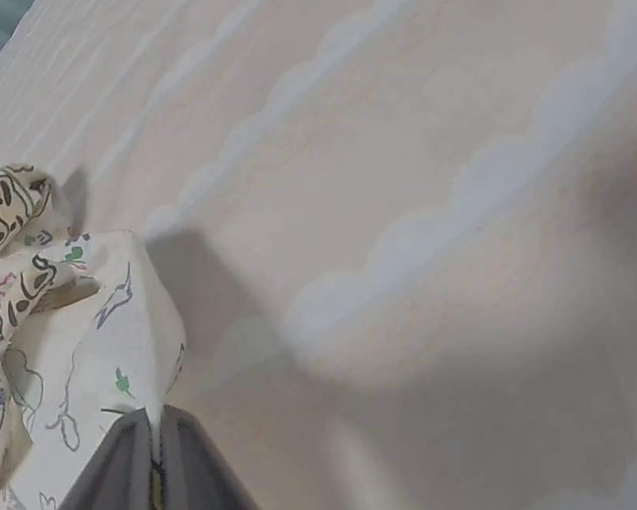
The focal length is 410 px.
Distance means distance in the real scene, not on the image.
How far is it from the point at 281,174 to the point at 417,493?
105 millimetres

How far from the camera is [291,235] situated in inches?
5.38

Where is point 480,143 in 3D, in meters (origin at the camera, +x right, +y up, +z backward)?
(0.045, 0.028, -0.112)

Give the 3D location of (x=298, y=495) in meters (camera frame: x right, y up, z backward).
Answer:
(-0.001, -0.067, -0.111)

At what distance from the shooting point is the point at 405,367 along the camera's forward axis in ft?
0.355

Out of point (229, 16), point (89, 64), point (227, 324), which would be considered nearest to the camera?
point (227, 324)

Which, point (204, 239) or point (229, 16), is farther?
point (229, 16)

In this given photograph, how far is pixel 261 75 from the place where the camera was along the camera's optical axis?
16.5cm

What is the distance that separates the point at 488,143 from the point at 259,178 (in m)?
0.078

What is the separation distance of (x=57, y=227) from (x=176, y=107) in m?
0.101

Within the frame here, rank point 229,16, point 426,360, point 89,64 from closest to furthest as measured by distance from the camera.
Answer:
point 426,360
point 229,16
point 89,64

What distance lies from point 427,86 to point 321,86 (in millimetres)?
40

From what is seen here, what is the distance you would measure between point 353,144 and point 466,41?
4.8cm

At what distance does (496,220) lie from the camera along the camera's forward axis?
4.17 inches

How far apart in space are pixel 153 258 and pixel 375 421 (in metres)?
0.116

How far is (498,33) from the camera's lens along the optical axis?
11.4 cm

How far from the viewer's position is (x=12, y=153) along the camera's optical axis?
365 mm

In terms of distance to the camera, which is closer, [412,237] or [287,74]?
[412,237]

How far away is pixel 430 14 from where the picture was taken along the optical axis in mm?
128

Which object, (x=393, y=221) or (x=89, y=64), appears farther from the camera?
(x=89, y=64)

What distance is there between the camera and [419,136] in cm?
12.2

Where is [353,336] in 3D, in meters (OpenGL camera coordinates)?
(0.010, -0.022, -0.117)

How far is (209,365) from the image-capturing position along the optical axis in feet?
0.456
